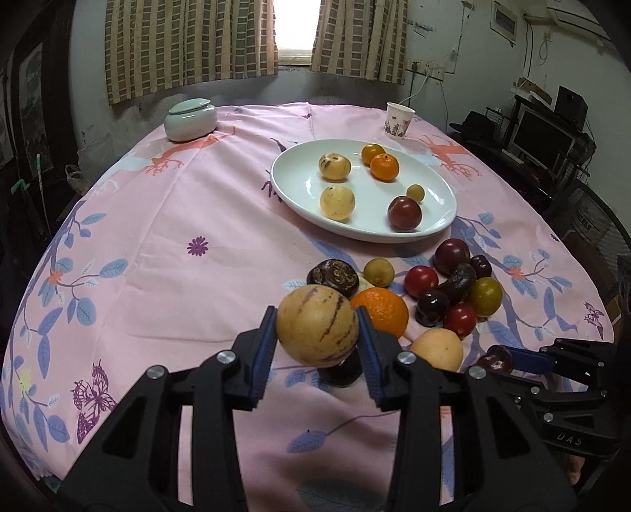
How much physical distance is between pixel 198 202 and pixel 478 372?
0.335 m

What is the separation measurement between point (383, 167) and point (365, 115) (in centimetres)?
42.6

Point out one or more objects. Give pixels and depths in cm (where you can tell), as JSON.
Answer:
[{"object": "monitor", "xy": [542, 138]}, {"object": "paper cup", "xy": [399, 121], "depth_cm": 49.5}, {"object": "white oval plate", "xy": [300, 193], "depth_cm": 30.6}, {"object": "round pink-clothed table", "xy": [178, 236], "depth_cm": 24.8}, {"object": "pale green lidded jar", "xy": [190, 119], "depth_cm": 44.0}]

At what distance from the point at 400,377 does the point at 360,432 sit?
0.289 feet

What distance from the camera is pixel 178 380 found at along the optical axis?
6.9cm

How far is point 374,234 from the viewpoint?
22.3 cm

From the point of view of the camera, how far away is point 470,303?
0.190 metres

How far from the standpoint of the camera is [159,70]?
0.754m

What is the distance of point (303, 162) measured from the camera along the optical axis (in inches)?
13.90

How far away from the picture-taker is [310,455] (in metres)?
0.109

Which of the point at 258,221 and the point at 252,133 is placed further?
the point at 252,133

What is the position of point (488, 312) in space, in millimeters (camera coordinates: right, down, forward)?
(162, 59, 180)

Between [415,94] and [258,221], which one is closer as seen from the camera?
[258,221]

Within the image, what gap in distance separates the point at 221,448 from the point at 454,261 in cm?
24.3

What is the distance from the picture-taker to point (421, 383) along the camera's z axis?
2.50 inches

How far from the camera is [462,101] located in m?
1.080

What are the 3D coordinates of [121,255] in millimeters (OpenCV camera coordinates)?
(-228, 6, 218)

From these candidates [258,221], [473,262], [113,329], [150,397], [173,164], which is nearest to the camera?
[150,397]
